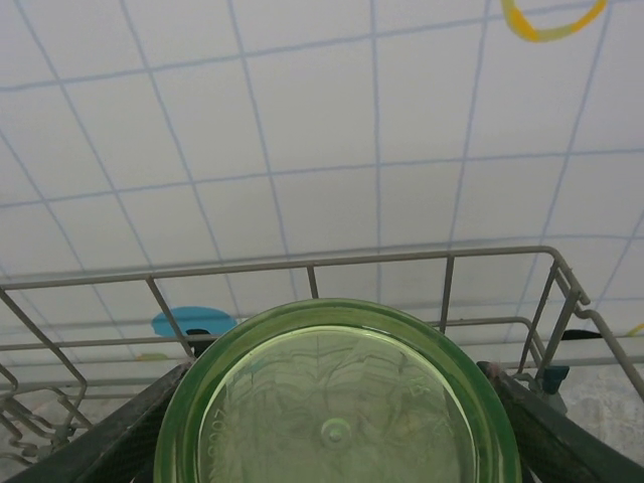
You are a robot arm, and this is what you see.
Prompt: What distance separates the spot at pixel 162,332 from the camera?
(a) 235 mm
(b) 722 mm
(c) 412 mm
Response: (c) 412 mm

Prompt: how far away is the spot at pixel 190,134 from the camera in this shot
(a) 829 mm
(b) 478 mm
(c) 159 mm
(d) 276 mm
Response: (d) 276 mm

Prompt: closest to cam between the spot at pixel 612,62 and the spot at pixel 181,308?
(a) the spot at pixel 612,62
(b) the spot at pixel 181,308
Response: (a) the spot at pixel 612,62

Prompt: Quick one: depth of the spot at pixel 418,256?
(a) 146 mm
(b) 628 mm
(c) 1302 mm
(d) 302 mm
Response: (d) 302 mm

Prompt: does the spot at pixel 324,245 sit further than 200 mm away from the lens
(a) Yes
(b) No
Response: (a) Yes

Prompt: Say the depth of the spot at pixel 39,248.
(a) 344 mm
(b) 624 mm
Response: (a) 344 mm

